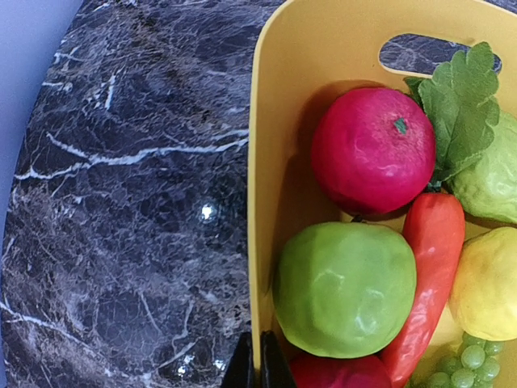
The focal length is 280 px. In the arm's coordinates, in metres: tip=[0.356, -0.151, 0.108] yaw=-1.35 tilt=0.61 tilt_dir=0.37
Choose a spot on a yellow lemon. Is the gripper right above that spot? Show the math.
Yellow lemon: pixel (483, 295)
Where the gripper would land: (272, 296)
Offset right in the picture ≈ 0.128 m
Offset up in the picture ≈ -0.002 m
Picture right, in the arm's axes = (cos(yaw), sin(yaw)) = (cos(-1.35), sin(-1.35)) = (0.219, -0.976)
Picture up, in the arm's axes = (-sin(yaw), cos(yaw)) = (0.976, 0.219)
Move = offset right · picture right + offset up · picture up = 0.128 · (0.219, -0.976) + (-0.002) · (0.976, 0.219) = (0.026, -0.125) m
Target = tip + move = (0.356, -0.151) + (0.026, -0.125) = (0.382, -0.276) m
Length of the move = √(0.026² + (-0.125)²) = 0.128 m
Lined up (within 0.02 m)? 0.128 ≥ 0.02, so no
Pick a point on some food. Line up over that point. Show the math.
Food: pixel (345, 280)
Where the gripper would land: (272, 296)
Offset right in the picture ≈ 0.036 m
Offset up in the picture ≈ 0.020 m
Picture right, in the arm's axes = (cos(yaw), sin(yaw)) = (cos(-1.35), sin(-1.35)) = (0.219, -0.976)
Picture up, in the arm's axes = (-sin(yaw), cos(yaw)) = (0.976, 0.219)
Move = offset right · picture right + offset up · picture up = 0.036 · (0.219, -0.976) + 0.020 · (0.976, 0.219) = (0.027, -0.031) m
Target = tip + move = (0.356, -0.151) + (0.027, -0.031) = (0.383, -0.182) m
Length of the move = √(0.027² + (-0.031)²) = 0.041 m
Lined up before the move (within 0.02 m)? 0.041 ≥ 0.02, so no
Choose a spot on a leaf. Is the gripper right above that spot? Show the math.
Leaf: pixel (460, 104)
Where the gripper would land: (272, 296)
Offset right in the picture ≈ 0.114 m
Offset up in the picture ≈ 0.105 m
Picture right, in the arm's axes = (cos(yaw), sin(yaw)) = (cos(-1.35), sin(-1.35)) = (0.219, -0.976)
Picture up, in the arm's axes = (-sin(yaw), cos(yaw)) = (0.976, 0.219)
Move = offset right · picture right + offset up · picture up = 0.114 · (0.219, -0.976) + 0.105 · (0.976, 0.219) = (0.127, -0.088) m
Target = tip + move = (0.356, -0.151) + (0.127, -0.088) = (0.483, -0.239) m
Length of the move = √(0.127² + (-0.088)²) = 0.155 m
Lined up (within 0.02 m)? 0.155 ≥ 0.02, so no
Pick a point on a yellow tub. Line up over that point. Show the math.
Yellow tub: pixel (296, 90)
Where the gripper would land: (272, 296)
Offset right in the picture ≈ 0.019 m
Offset up in the picture ≈ 0.106 m
Picture right, in the arm's axes = (cos(yaw), sin(yaw)) = (cos(-1.35), sin(-1.35)) = (0.219, -0.976)
Picture up, in the arm's axes = (-sin(yaw), cos(yaw)) = (0.976, 0.219)
Move = offset right · picture right + offset up · picture up = 0.019 · (0.219, -0.976) + 0.106 · (0.976, 0.219) = (0.108, 0.005) m
Target = tip + move = (0.356, -0.151) + (0.108, 0.005) = (0.464, -0.146) m
Length of the move = √(0.108² + 0.005²) = 0.108 m
Lined up before the move (within 0.02 m)? 0.108 ≥ 0.02, so no
